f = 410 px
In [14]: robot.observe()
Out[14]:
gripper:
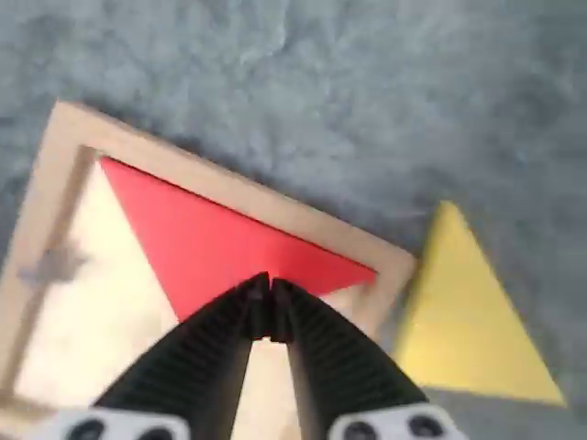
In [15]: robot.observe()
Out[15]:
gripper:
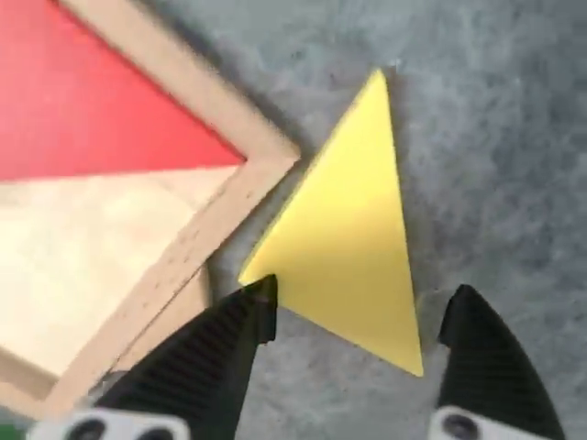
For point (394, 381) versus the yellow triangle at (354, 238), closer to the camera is the yellow triangle at (354, 238).
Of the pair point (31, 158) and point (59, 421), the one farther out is point (31, 158).
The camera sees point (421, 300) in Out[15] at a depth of 12.8 cm.
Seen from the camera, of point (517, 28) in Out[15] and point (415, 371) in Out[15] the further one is point (415, 371) in Out[15].
